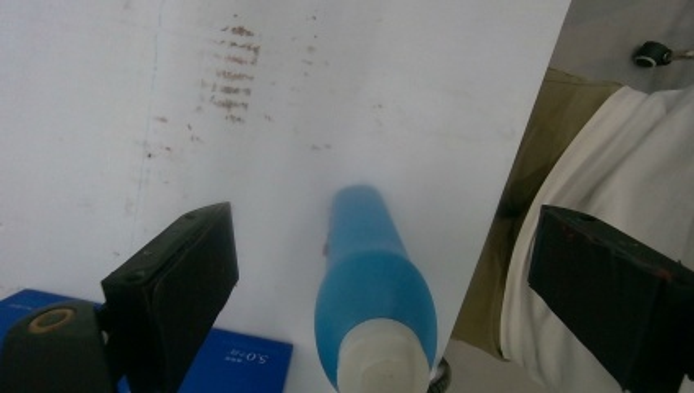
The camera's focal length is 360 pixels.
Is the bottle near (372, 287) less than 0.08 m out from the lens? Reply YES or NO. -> NO
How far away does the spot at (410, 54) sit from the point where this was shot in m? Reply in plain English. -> I'd say 0.278 m.
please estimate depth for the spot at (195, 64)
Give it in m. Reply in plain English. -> It's 0.277 m away.
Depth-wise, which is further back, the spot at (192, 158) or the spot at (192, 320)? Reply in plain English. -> The spot at (192, 158), by depth.
